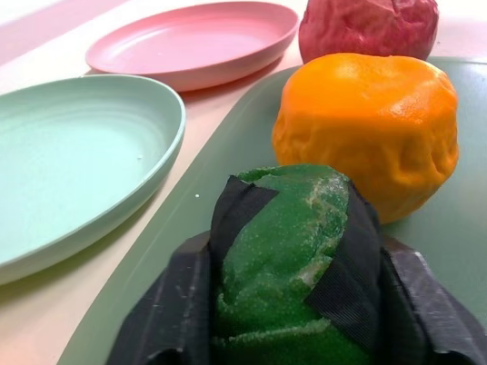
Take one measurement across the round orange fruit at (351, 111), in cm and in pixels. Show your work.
Actual span ≈ 6.7 cm
Edge pixels: (291, 77), (453, 170)
Span in pixels = √((453 - 291)² + (170 - 77)²) = 187 px
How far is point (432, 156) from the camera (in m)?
0.117
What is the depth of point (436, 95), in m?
0.114
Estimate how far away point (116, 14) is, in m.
0.535
